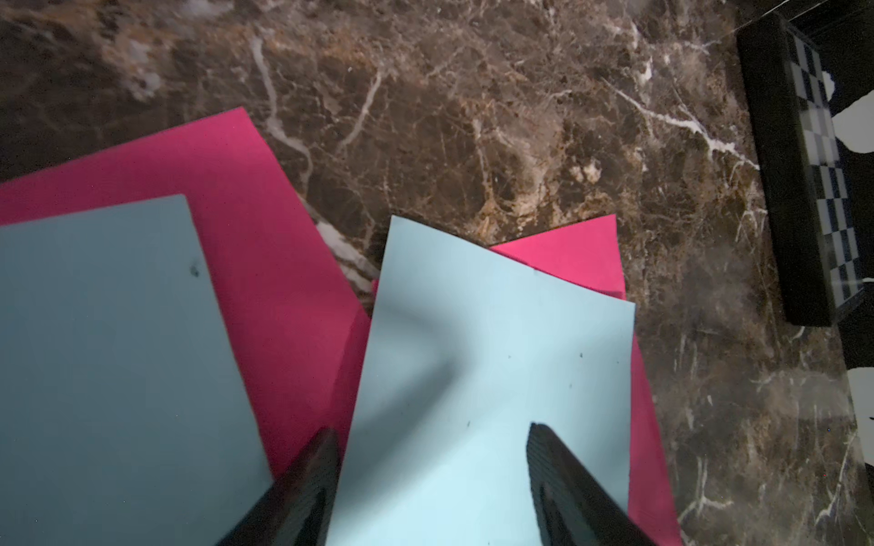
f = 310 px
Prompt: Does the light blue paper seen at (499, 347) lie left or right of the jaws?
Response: Right

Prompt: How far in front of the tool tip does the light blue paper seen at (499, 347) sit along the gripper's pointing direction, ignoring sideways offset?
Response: ~41 millimetres

